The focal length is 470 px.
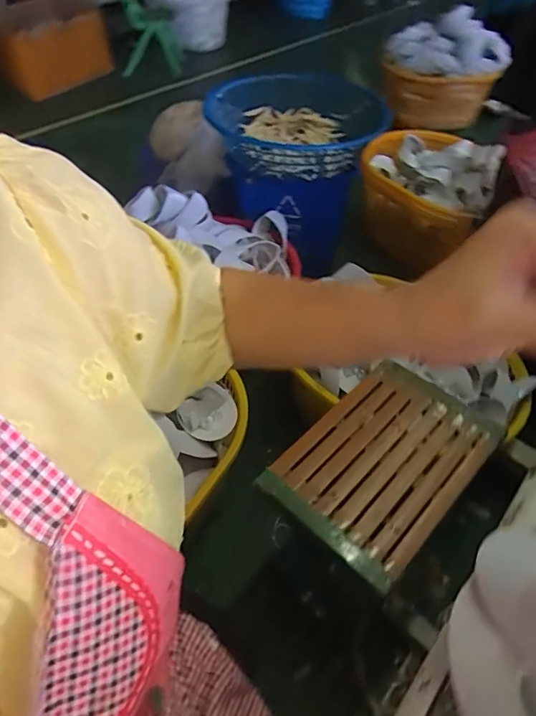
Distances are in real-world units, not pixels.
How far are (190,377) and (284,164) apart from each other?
1057mm

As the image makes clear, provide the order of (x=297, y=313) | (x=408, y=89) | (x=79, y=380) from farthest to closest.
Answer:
(x=408, y=89), (x=297, y=313), (x=79, y=380)

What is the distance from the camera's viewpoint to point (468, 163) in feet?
4.818

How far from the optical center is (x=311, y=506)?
68.3 centimetres

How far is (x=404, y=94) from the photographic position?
212.0cm

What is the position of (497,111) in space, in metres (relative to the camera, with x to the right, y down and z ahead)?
(1.067, -1.144, 2.189)

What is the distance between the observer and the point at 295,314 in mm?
311

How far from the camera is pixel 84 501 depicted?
212 mm

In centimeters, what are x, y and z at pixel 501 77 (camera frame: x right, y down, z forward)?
(102.2, -122.5, 205.7)

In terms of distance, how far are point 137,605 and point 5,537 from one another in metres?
0.077

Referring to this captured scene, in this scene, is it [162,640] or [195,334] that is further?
[195,334]

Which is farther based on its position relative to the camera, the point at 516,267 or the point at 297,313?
the point at 297,313

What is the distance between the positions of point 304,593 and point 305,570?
46mm

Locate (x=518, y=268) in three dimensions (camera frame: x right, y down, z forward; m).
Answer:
(0.106, -0.038, 0.199)

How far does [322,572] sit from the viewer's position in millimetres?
1030

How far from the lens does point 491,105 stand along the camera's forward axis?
7.310ft

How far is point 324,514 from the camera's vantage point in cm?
67.7

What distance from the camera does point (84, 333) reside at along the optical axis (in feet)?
0.727

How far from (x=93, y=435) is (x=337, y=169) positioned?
121.2 cm

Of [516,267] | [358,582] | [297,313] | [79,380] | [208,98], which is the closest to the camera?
[516,267]

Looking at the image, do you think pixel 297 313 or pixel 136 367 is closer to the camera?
pixel 136 367

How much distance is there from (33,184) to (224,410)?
79.7cm

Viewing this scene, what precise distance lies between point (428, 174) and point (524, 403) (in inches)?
37.60
